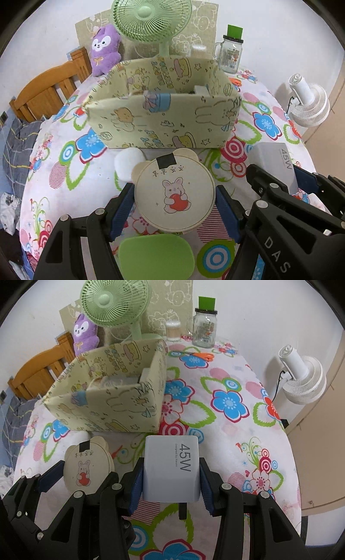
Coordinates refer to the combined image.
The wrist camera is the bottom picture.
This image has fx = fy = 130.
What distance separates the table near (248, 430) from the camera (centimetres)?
That's 20.9 centimetres.

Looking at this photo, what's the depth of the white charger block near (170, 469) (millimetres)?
Maybe 99 millimetres.

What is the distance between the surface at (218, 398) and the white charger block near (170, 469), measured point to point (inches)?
Around 7.9 inches, point to point.

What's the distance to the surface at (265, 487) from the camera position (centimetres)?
15.4 centimetres, roughly.

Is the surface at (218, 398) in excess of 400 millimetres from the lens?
nope

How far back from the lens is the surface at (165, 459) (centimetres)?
That's 10.3 centimetres.

